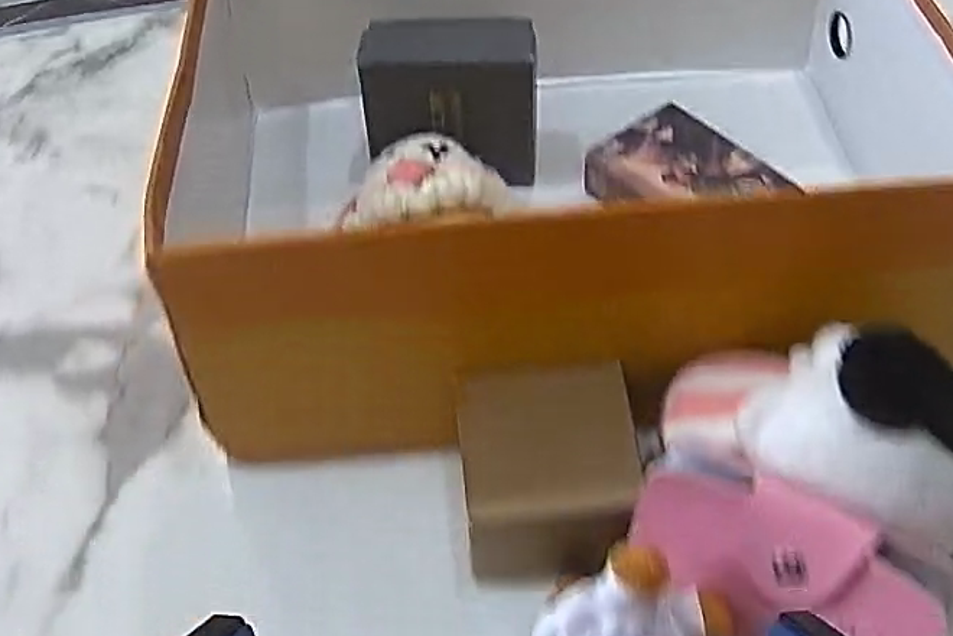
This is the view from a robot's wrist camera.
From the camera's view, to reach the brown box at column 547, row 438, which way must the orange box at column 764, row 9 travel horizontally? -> Left.
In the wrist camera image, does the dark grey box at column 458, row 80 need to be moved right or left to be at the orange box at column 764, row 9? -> Right.
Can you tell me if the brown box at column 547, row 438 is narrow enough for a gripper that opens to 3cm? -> Nope.
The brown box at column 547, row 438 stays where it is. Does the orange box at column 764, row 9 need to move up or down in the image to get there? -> Down.
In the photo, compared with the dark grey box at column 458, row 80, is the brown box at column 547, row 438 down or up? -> Down.
